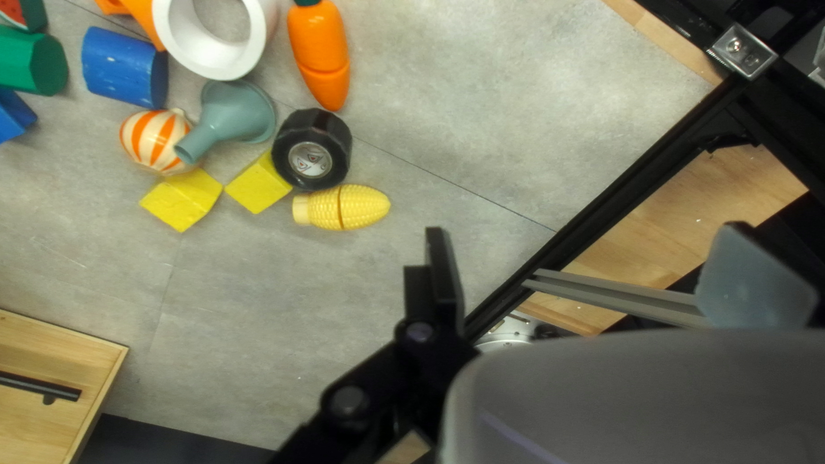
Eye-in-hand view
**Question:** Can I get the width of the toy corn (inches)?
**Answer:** 1.4 inches

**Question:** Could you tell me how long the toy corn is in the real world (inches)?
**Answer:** 3.1 inches

